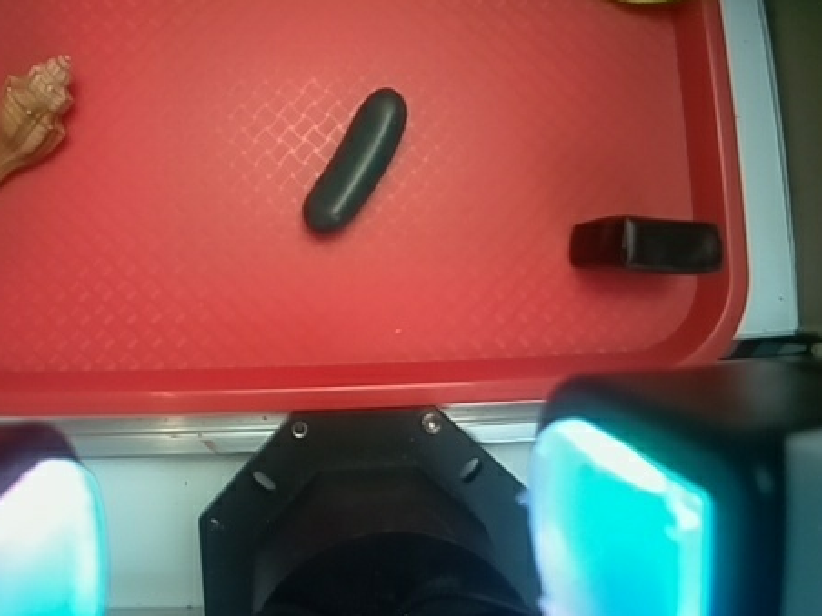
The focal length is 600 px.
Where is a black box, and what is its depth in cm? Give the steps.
Position in the image: (646, 244)
Endpoints: (570, 245), (722, 245)
Apparent size = 722 - 570 = 152 px
Real size ≈ 6.3 cm
Distance from the camera = focal length * real size / apparent size = 600 * 6.3 / 152 = 24.9 cm
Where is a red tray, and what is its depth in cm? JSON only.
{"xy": [300, 364], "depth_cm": 28.0}
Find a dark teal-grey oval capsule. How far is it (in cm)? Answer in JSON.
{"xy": [355, 162], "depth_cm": 26.7}
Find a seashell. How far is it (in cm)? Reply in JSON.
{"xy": [24, 122], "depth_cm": 27.2}
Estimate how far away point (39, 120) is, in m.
0.27
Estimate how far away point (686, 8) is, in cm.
28.8
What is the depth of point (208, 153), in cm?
28.6
